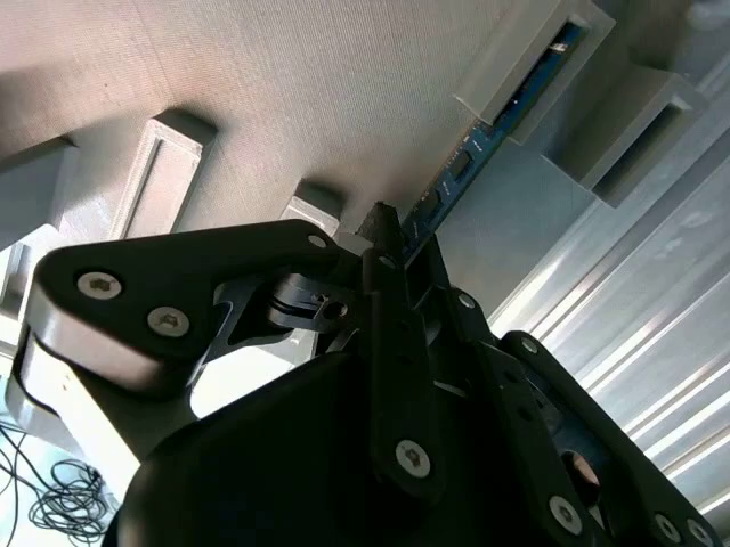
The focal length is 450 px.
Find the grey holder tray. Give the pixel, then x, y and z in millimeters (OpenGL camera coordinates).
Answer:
[164,178], at (-62, 29, -141)

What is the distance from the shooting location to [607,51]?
0.431 ft

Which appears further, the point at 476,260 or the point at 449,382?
the point at 476,260

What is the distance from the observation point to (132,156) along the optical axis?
148 millimetres

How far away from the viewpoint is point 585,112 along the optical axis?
5.44 inches

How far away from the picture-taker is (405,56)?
0.132 meters

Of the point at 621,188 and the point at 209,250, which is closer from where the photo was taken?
the point at 209,250

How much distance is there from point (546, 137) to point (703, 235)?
0.255ft

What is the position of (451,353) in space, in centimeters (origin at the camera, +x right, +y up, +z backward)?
(2.1, -2.0, -10.8)

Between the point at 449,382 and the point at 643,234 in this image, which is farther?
the point at 643,234

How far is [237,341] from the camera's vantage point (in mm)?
106

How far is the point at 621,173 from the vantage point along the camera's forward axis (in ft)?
0.417

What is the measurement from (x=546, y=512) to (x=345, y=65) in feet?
0.400

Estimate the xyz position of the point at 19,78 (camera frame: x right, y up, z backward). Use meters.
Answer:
(-0.104, 0.058, -0.136)

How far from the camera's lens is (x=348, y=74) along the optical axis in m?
0.134

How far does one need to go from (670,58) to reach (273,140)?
123mm

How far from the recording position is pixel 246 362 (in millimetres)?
202

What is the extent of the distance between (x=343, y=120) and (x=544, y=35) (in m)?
0.060
